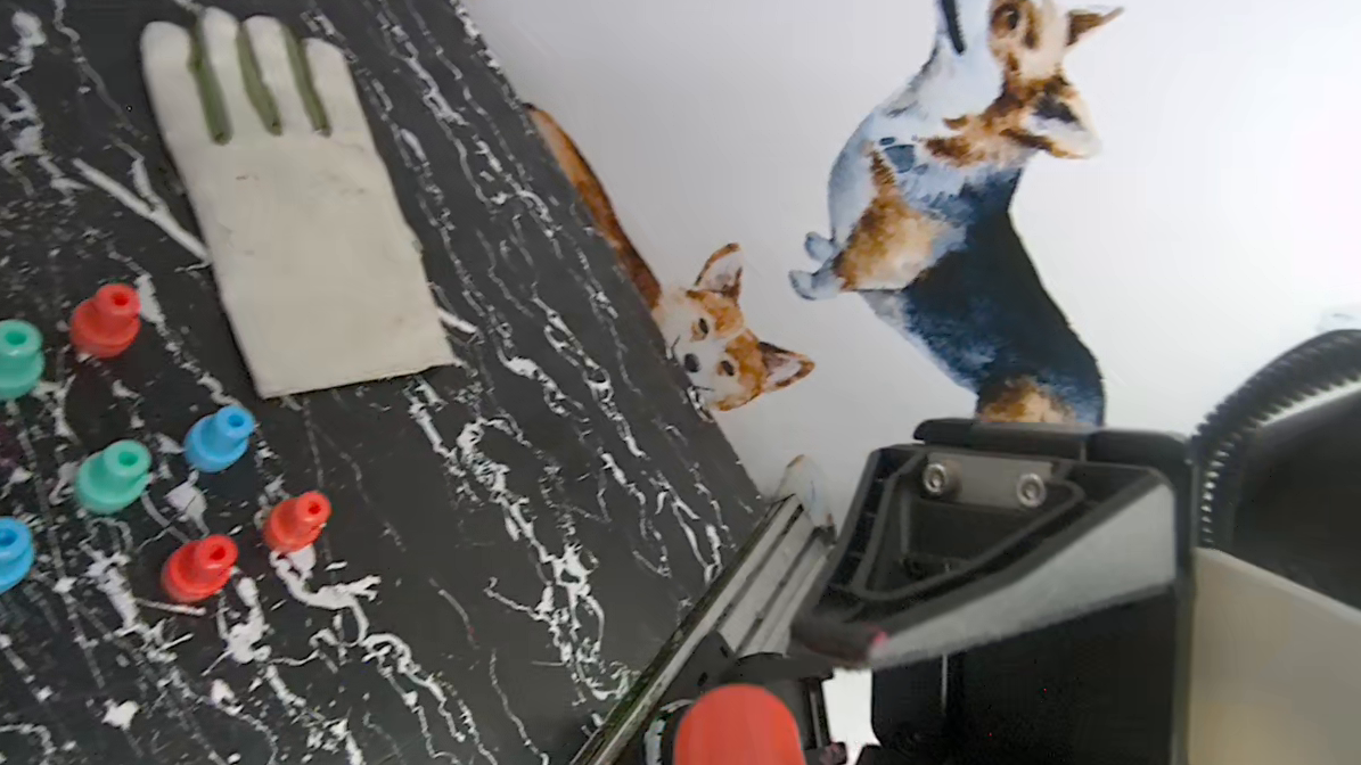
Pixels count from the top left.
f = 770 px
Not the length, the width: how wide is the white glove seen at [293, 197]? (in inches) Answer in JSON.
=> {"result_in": 5}
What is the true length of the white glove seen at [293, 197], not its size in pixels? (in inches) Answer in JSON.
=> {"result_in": 10}
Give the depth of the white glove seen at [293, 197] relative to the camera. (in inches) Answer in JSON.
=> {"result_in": 19}
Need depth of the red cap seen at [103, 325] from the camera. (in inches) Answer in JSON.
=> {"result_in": 15}
